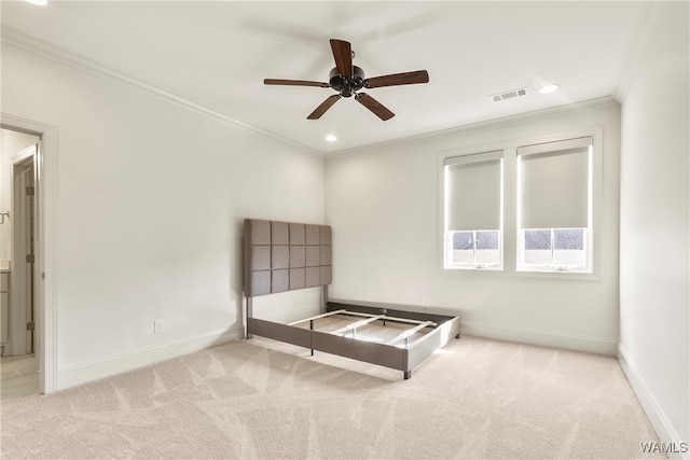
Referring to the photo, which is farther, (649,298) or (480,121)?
(480,121)

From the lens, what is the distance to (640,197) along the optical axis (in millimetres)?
2461

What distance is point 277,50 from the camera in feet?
8.36

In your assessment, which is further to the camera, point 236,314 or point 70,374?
point 236,314

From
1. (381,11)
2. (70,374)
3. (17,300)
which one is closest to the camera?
(381,11)

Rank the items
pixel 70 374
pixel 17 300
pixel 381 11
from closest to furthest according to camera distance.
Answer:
pixel 381 11 < pixel 70 374 < pixel 17 300

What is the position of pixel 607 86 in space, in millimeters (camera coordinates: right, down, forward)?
(2454, -1340, 3105)

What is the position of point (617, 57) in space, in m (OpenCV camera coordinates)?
(2.13, -1.35, 2.59)

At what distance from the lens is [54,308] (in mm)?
2545

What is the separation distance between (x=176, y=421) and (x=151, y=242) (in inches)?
67.6

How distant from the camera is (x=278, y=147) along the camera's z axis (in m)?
4.65

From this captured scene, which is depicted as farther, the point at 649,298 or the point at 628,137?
the point at 628,137

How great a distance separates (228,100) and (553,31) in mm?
2903

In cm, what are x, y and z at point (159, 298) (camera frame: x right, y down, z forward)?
(-181, 67, 324)

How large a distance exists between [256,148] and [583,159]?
12.5 feet

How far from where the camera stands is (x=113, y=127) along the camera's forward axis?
9.66 ft

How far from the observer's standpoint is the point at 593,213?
348 centimetres

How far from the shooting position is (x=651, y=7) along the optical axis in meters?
2.01

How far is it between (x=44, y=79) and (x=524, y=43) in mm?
3634

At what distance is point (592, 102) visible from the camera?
345 centimetres

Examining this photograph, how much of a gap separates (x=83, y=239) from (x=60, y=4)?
5.47 feet

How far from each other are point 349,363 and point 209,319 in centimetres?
166

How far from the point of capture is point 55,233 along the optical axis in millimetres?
2566
